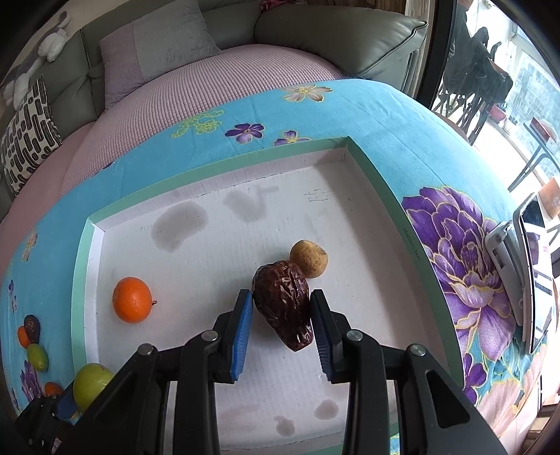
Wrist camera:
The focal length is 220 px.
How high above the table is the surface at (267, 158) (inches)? 0.7 in
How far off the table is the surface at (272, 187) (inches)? 0.0 in
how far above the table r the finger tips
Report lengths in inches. 0.6 in
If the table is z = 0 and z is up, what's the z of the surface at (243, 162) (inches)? 0.8 in
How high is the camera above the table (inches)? 5.8 in
